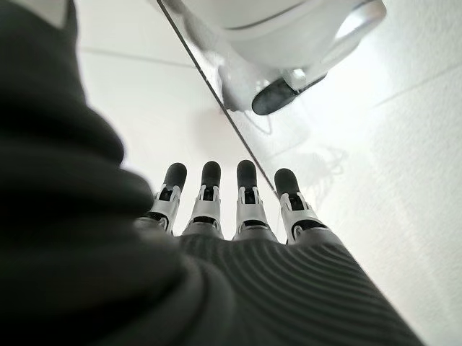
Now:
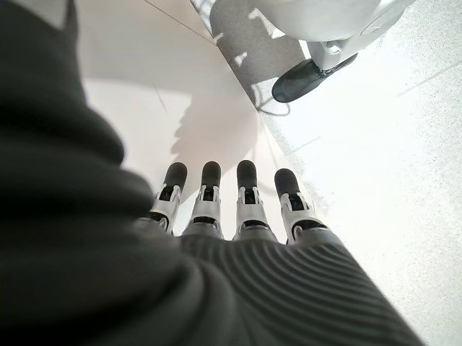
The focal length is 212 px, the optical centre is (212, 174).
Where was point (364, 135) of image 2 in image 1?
[329, 147]
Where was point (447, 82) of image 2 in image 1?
[403, 103]
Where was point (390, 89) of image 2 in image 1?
[352, 108]
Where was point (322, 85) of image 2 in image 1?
[293, 102]
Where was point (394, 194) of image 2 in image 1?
[355, 200]
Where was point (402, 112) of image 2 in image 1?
[362, 128]
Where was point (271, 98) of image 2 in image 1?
[251, 111]
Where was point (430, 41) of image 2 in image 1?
[389, 66]
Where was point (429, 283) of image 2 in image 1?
[385, 277]
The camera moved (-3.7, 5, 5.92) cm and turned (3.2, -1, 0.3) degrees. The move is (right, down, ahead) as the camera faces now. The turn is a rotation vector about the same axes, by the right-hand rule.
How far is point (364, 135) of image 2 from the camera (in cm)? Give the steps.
In image 1: (329, 147)
Lens distortion: small
With the camera's turn undone = (329, 147) rotated by (-3.2, 1, -0.3) degrees = (333, 158)
Shift in x = 333 - 364 = -31 px
Pixels from centre = 333 - 212 = 121 px
Depth = (focal length * move right - pixels from centre * move ahead) / shift = (212 * (-3.7) - 121 * 5.92) / (-31) = (-784.4 - 716.32) / (-31) = -1500.72 / (-31) = 48.4 cm
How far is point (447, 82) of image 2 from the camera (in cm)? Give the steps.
In image 1: (403, 103)
Lens distortion: too large to triangulate
Depth by eye ≈ 39.9 cm
